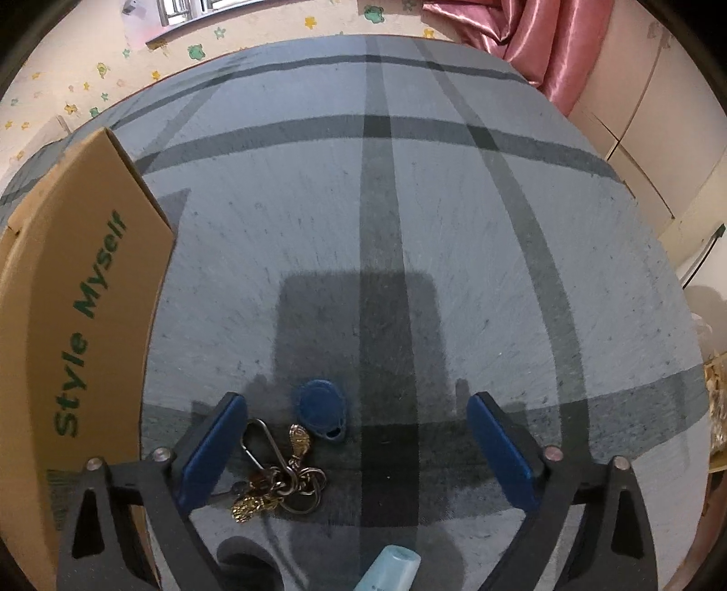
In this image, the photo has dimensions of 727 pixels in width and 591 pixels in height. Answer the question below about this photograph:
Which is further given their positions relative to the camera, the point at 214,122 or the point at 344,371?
the point at 214,122

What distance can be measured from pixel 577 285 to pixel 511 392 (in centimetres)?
10.4

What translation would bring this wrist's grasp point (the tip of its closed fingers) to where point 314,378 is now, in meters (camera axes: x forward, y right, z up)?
(0.012, -0.024, 0.004)

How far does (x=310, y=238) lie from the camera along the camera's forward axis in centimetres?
17.8

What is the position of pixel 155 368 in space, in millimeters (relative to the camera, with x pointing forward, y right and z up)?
(141, -129, -33)

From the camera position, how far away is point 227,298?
0.16 metres

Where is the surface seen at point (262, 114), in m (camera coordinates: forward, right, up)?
(0.266, -0.119, 0.250)

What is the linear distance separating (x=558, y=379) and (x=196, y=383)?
21.3 centimetres

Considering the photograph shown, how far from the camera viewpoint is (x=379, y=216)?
0.18 meters

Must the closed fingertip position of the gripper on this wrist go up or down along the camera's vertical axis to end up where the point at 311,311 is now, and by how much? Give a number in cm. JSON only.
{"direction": "up", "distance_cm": 3.9}

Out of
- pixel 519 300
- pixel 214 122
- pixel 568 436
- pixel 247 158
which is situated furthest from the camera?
pixel 214 122

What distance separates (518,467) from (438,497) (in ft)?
0.21

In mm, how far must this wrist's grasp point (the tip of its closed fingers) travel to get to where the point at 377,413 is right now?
15

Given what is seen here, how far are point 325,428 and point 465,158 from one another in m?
0.25

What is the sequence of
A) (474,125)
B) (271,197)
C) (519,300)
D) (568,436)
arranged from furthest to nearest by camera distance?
(474,125), (271,197), (519,300), (568,436)

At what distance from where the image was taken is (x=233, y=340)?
0.15 meters

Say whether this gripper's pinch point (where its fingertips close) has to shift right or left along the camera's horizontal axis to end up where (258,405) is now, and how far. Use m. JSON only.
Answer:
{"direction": "left", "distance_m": 0.053}

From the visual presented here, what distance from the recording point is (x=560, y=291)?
0.16 metres

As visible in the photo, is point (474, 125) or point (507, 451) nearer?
point (507, 451)

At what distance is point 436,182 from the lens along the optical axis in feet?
0.66

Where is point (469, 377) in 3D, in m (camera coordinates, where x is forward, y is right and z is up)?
(0.138, 0.059, -0.033)

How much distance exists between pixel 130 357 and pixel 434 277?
0.637 feet

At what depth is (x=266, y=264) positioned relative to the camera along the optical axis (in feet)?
0.56

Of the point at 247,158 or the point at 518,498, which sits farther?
the point at 247,158

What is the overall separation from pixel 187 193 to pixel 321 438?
239 millimetres

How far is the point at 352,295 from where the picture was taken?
0.524 ft

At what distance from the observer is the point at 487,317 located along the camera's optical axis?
0.15m
